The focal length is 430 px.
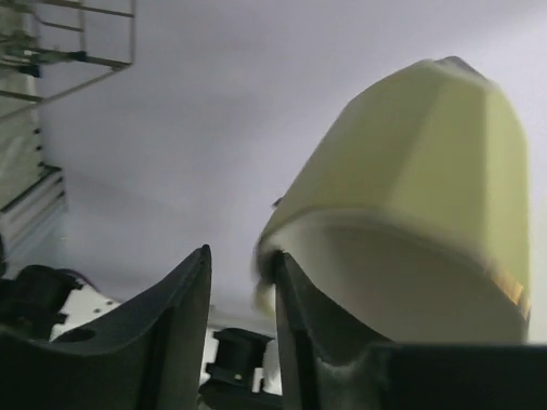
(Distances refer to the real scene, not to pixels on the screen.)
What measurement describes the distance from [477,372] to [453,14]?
683 mm

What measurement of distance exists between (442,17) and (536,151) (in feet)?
0.93

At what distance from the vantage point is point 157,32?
2.052ft

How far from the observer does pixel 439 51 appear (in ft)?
2.06

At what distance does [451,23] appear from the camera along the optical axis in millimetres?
612

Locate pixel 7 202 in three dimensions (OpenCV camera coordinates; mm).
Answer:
(-391, -3, 604)

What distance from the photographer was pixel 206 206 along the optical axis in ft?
2.52

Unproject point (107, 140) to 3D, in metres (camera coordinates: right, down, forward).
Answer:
(-0.282, -0.110, 0.711)

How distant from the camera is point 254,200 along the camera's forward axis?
75.7 centimetres

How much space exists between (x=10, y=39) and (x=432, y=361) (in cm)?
64.2

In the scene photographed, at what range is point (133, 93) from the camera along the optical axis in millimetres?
671

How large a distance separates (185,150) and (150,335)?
0.66m

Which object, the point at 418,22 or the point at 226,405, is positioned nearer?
the point at 226,405

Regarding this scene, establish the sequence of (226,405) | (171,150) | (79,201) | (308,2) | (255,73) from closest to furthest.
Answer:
(226,405) < (308,2) < (255,73) < (171,150) < (79,201)

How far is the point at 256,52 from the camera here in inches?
25.03

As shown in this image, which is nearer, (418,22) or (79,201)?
(418,22)

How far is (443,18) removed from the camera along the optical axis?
60.8 centimetres

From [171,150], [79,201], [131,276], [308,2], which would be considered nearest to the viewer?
[308,2]

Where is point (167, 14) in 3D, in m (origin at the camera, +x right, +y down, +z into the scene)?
(-0.155, -0.278, 0.613)

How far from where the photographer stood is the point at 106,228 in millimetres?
799

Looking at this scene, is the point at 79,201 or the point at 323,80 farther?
the point at 79,201

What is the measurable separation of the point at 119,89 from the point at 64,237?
32.1 cm

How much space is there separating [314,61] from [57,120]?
0.43 meters
